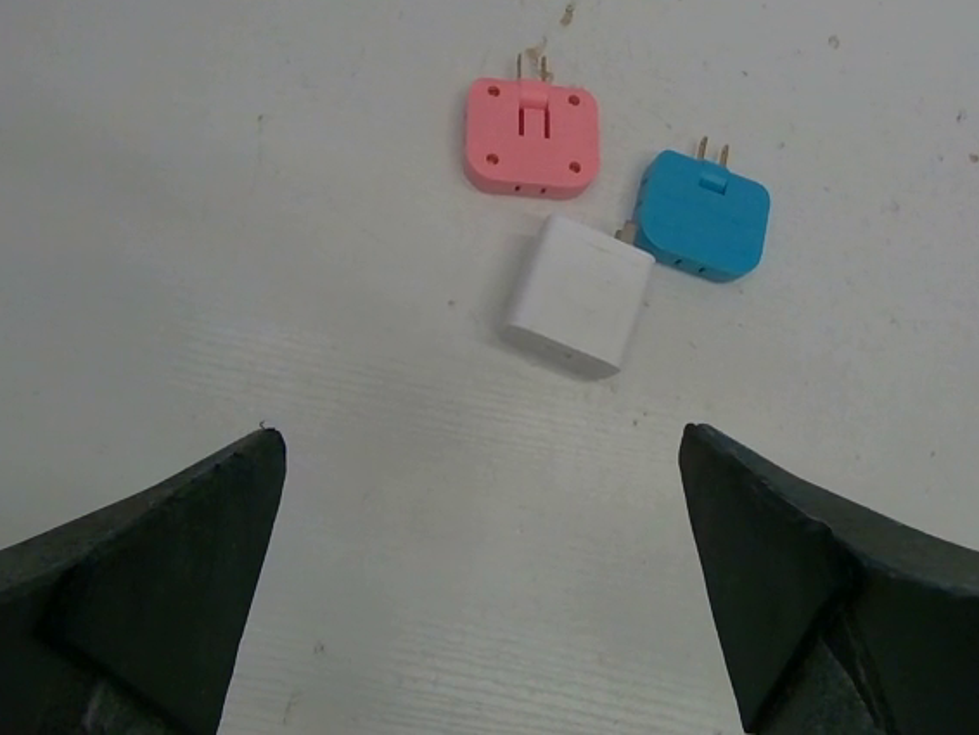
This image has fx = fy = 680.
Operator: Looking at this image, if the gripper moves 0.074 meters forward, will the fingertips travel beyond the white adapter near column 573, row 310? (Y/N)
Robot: N
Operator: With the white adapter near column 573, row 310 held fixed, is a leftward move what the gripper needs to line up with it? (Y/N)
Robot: N
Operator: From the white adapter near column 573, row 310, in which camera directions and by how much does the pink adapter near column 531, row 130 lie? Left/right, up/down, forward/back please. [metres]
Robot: left by 0.017 / up by 0.086 / forward by 0.032
